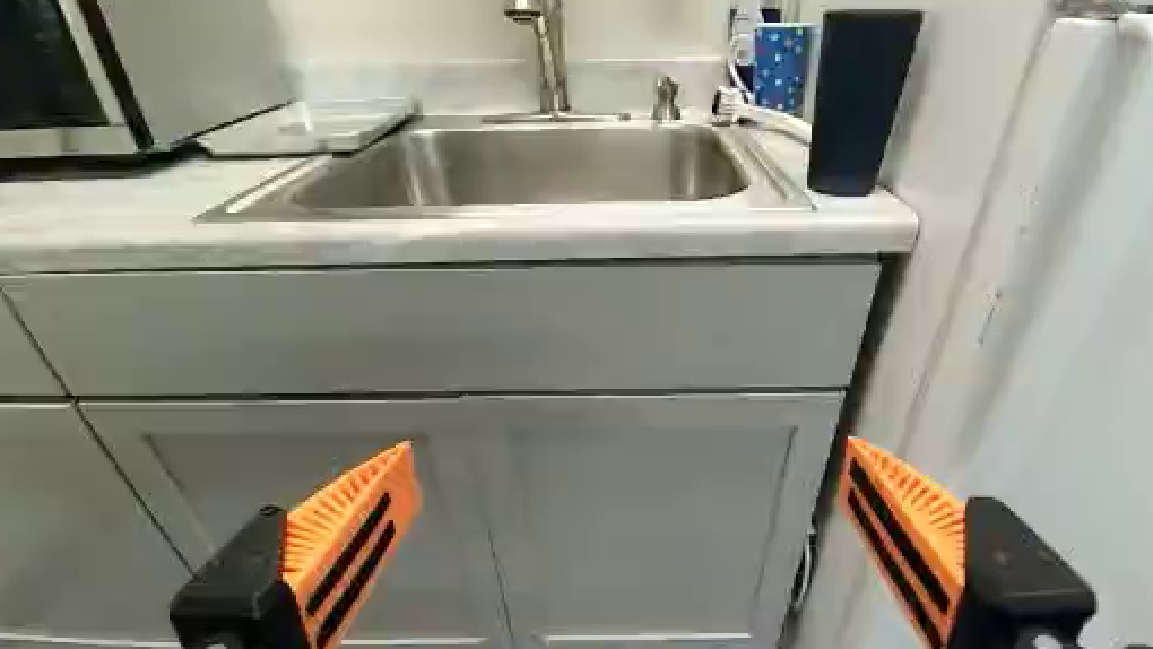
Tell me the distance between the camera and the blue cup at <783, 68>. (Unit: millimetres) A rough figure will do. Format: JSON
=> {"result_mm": 821}
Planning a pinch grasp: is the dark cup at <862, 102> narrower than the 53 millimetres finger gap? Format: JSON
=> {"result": false}
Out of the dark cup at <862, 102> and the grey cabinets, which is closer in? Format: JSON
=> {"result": "dark cup"}
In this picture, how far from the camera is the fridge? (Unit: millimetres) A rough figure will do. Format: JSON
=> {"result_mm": 430}
